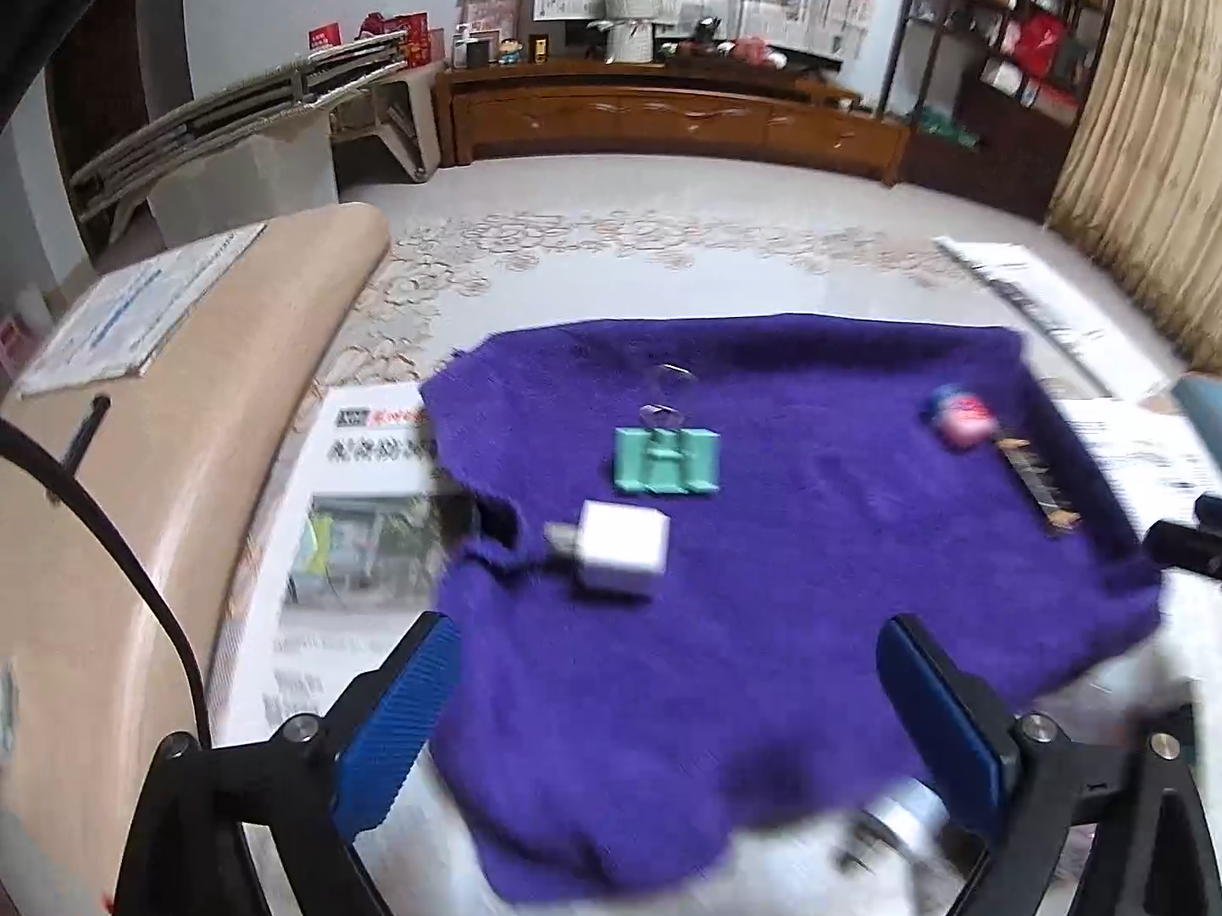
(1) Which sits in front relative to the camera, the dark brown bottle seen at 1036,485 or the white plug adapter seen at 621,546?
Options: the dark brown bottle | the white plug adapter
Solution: the white plug adapter
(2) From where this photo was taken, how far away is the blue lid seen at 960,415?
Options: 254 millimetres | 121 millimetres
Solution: 254 millimetres
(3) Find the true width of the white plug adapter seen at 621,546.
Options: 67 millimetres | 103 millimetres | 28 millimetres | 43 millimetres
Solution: 43 millimetres
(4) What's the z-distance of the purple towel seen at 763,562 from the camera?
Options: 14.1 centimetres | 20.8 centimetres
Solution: 20.8 centimetres
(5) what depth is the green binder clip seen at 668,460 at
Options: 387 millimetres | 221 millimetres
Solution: 221 millimetres
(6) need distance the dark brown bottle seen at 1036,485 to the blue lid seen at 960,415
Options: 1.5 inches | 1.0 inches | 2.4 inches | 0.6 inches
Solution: 2.4 inches
